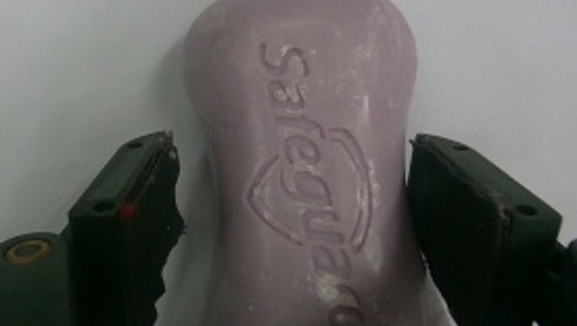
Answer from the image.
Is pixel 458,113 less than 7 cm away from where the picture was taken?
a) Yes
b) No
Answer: b
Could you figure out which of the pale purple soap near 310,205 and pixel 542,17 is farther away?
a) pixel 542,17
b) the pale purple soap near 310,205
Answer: a
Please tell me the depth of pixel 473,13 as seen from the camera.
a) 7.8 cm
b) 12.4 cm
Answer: b
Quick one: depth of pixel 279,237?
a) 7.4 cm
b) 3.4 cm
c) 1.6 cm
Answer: a
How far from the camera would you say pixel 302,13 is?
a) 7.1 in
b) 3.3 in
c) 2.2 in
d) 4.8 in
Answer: b
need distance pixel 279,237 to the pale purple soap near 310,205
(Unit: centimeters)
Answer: 0.7 cm
